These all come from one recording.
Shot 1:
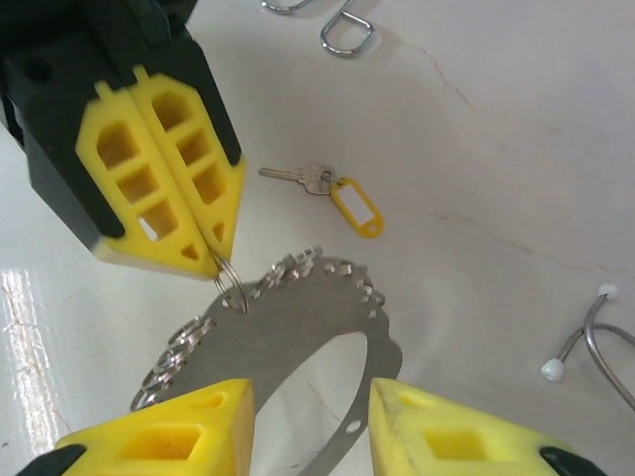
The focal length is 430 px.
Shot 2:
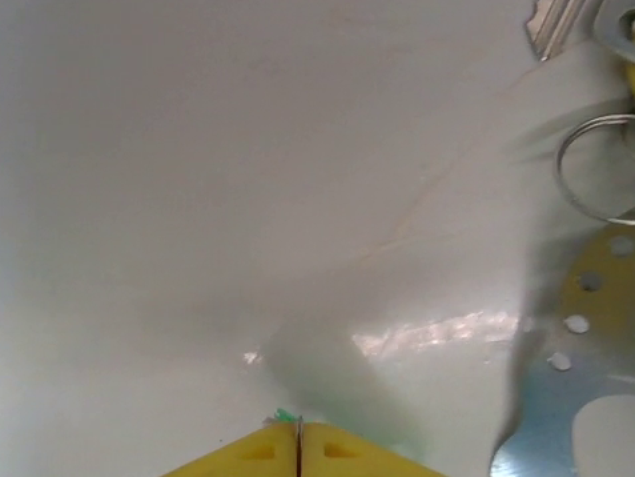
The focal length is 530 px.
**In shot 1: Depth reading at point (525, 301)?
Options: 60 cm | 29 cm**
29 cm

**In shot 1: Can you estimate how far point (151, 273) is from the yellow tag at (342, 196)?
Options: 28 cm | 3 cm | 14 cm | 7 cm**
14 cm

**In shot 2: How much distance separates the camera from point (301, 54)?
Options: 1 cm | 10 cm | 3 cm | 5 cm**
10 cm

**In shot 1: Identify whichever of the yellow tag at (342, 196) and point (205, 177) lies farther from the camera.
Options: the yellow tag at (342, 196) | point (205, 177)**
the yellow tag at (342, 196)

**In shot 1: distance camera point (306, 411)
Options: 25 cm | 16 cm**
25 cm

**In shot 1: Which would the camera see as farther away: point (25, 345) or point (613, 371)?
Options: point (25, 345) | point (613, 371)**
point (613, 371)

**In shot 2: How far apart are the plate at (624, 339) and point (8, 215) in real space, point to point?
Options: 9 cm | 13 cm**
13 cm

